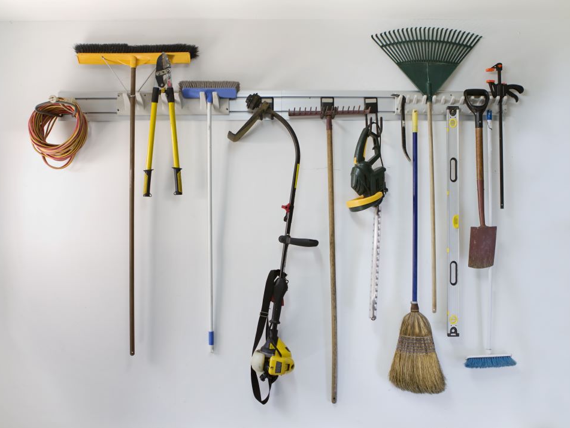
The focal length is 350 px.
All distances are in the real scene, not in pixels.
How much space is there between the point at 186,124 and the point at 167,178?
0.95ft

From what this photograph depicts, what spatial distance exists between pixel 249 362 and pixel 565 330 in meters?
1.60

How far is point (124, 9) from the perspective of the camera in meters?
1.71

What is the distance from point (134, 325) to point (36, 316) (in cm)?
51

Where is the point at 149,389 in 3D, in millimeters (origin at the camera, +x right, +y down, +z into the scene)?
(-659, 855, 1716)

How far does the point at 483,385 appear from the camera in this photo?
69.2 inches

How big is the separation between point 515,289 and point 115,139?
2149 mm

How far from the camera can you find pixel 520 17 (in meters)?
1.81

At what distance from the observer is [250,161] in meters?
1.76

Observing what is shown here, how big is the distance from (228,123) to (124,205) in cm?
66

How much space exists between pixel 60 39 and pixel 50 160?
62 cm

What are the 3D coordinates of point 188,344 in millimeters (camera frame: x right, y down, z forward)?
(-471, 638, 1723)

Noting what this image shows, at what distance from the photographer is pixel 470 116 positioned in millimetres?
1792

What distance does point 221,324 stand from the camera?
1725mm

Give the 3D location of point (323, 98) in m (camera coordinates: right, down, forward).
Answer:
(0.19, -0.57, 1.74)

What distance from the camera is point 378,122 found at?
1.76m

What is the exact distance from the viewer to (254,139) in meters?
1.76

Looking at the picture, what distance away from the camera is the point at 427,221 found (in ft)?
5.80
